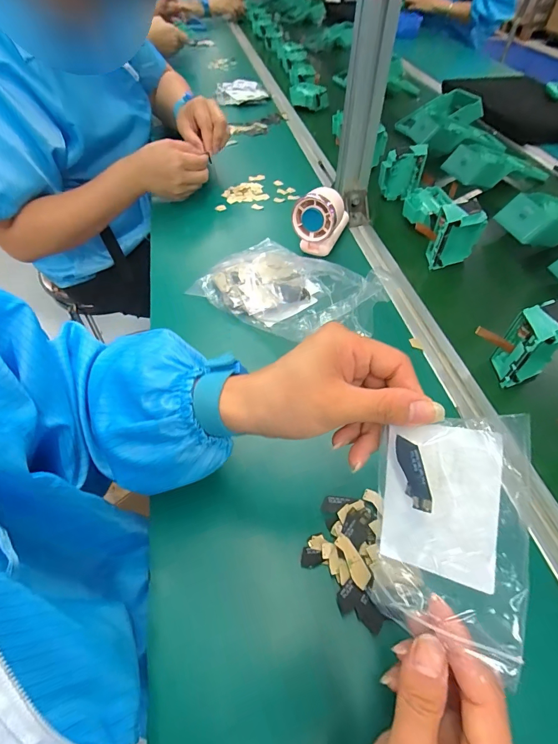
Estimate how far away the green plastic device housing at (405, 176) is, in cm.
62.3
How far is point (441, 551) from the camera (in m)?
0.19
